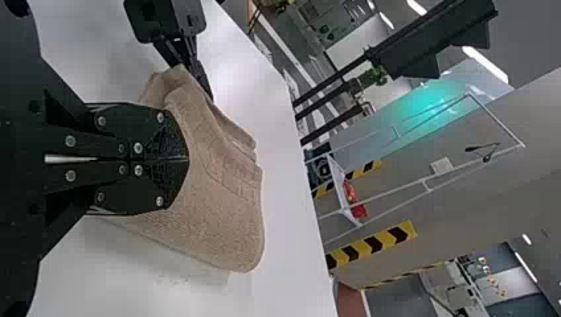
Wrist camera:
How far into the scene is point (256,242), counting from the camera, in feet? Reply in plain English.

Point (256,242) has a depth from the camera of 1.0 feet.

Depth to point (173,276), please. In feet, please. Reply in plain English.

The distance from the camera to point (173,276) is 0.9 feet.

I want to know how far point (256,242) is from point (437,143). In feet, please. Reply in plain English.

Measured in 3D, the distance from point (256,242) to point (437,143) is 7.3 feet.

Distance from camera to point (107,271): does it exceed 0.3 feet? (Y/N)

Y.

What is the distance between the camera and point (412,285), in feet? Reply in plain English.

The camera's distance to point (412,285) comes out to 15.9 feet.

What is the Euclidean distance between point (438,184) and point (364,177), in feet? Reply in plain English.

The 3D distance between point (438,184) and point (364,177) comes to 1.9 feet.

Please report the distance between the lens and point (438,184). In feet, please. Reply in plain English.

From the lens, point (438,184) is about 6.6 feet away.

